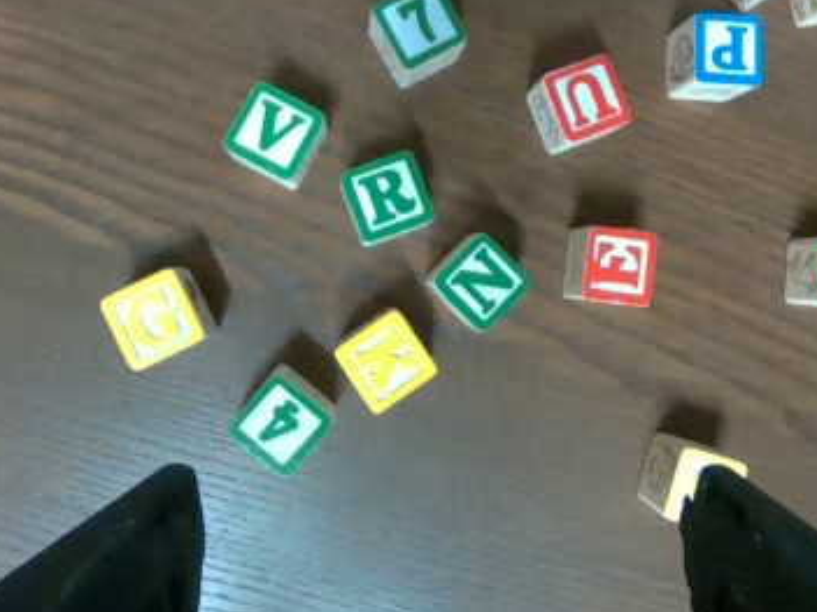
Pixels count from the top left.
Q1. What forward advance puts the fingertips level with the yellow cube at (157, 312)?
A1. ~17.3 cm

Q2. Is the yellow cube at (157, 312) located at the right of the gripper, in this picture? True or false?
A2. False

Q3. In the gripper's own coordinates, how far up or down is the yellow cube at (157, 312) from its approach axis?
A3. Down by 7.7 cm

